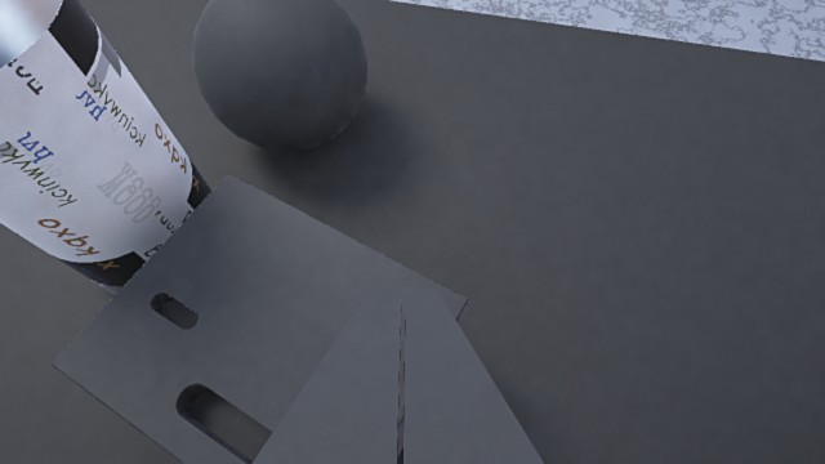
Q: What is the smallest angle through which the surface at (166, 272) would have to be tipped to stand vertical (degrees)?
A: 90
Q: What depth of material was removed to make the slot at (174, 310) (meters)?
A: 0.006
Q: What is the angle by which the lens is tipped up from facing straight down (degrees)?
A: 29
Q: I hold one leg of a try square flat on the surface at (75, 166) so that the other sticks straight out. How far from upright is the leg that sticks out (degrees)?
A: 90
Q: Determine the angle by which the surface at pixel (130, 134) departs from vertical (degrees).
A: 0
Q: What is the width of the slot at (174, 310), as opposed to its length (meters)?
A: 0.005
